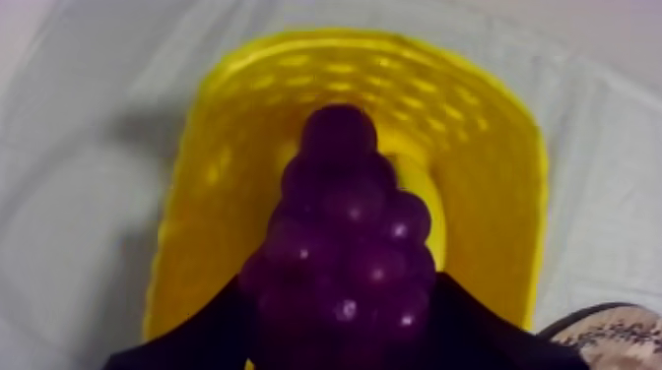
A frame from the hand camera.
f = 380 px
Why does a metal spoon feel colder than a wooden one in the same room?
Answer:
Metal conducts heat away from your hand faster than wood does.
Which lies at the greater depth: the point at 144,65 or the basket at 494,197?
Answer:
The point at 144,65.
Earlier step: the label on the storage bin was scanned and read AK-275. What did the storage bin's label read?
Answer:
AK-275
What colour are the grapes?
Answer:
The grapes are purple.
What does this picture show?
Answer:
A gripper with dark fingers is holding a bunch of grapes over a basket on a pale cloth surface.
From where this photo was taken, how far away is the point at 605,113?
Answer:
0.347 m.
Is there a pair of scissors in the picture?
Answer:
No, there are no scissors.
